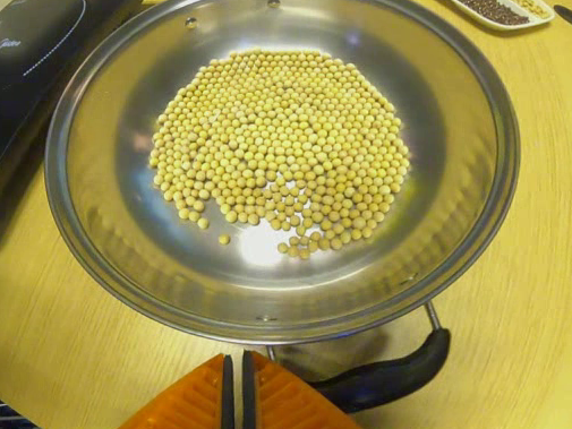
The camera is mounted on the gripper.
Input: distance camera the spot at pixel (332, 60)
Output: 248 millimeters
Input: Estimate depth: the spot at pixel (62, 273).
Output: 223 millimeters
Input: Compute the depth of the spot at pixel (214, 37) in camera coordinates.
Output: 241 millimeters
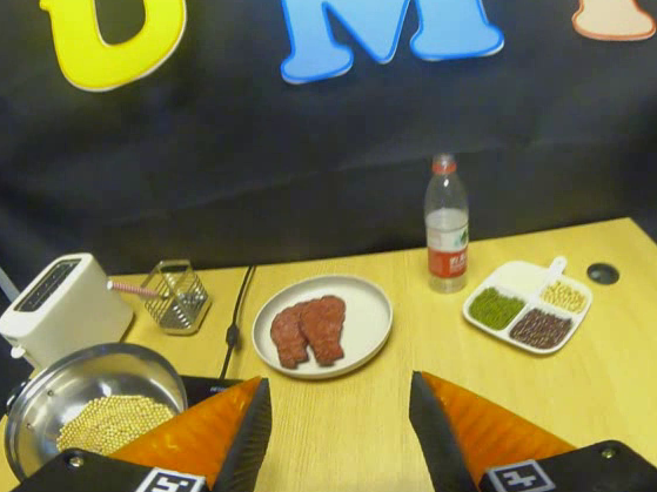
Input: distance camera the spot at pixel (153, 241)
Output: 699 millimeters
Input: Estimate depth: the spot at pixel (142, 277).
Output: 730 millimeters
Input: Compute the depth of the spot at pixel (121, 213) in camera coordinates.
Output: 658 millimeters
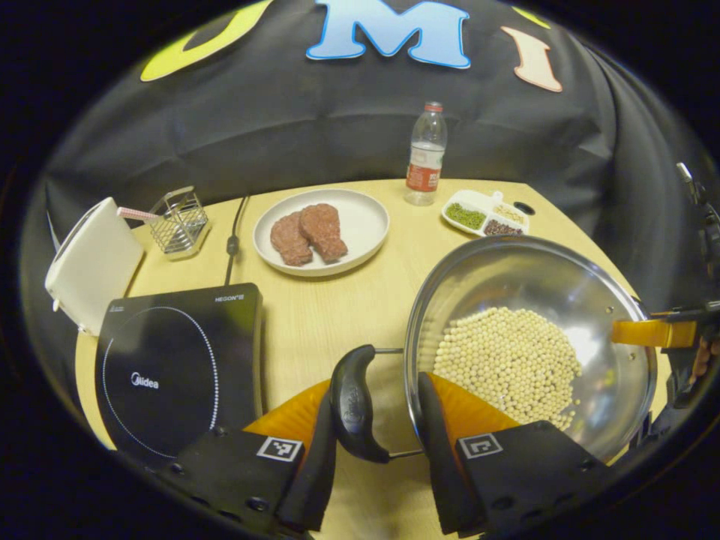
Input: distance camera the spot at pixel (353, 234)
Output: 382 millimeters
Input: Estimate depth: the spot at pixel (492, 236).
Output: 200 millimeters
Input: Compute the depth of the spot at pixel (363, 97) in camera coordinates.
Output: 362 millimeters
